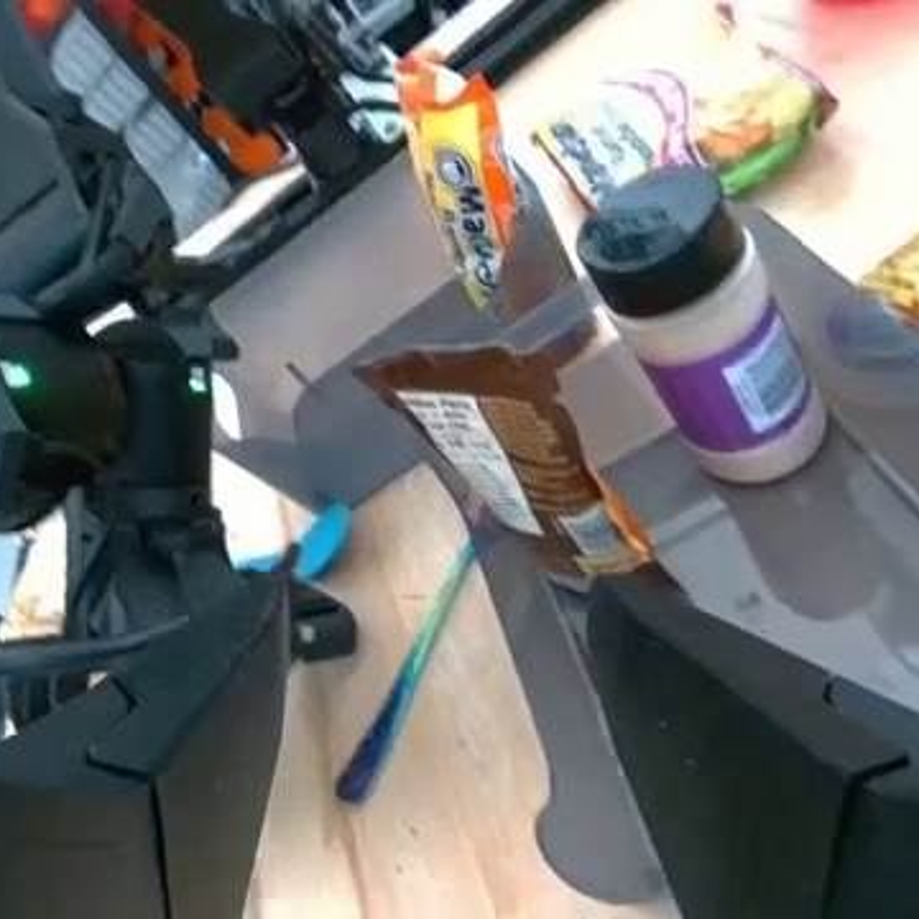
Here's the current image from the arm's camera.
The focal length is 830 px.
1. Swiping the purple-labelled bottle at pixel x=708, y=322 away from the gripper: left or right, from the camera's view?
Right
2. In standard image pixel coordinates, would the check x(the purple-labelled bottle at pixel x=708, y=322) > x(the brown packet at pixel x=506, y=460) pass?
Yes
